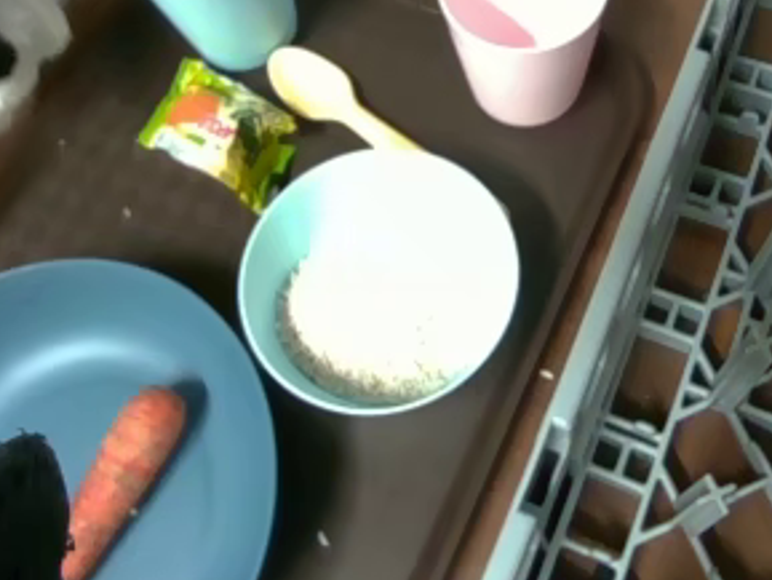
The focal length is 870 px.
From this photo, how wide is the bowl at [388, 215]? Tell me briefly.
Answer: Somewhere near 12.1 centimetres.
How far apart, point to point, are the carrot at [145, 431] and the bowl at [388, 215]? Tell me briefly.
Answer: Somewhere around 14.1 centimetres.
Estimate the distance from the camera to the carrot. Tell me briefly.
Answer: Close to 36.7 centimetres.
